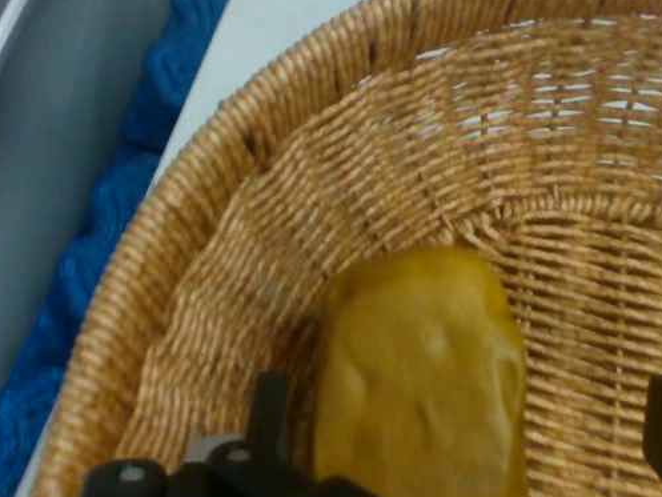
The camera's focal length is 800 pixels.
Q: distance from the yellow pepper near [421, 387] to the spot at pixel [462, 124]? I need it in centimeters. A rough figure will do. Answer in JSON.
A: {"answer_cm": 9}
Q: How far from the camera would you say the yellow pepper near [421, 387] is? I need it in centimeters. A rough figure will do. Answer in JSON.
A: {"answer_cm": 20}
Q: Which is farther from the spot the photo was taken from, the spot at pixel [501, 276] or the spot at pixel [56, 144]? Answer in JSON.
A: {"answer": "spot at pixel [56, 144]"}
Q: Could you check if the spot at pixel [191, 359] is closer to the camera than 43 centimetres? Answer in JSON.
A: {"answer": true}
Q: Is the spot at pixel [53, 251] further away from the camera than the spot at pixel [462, 124]? Answer in JSON.
A: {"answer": true}
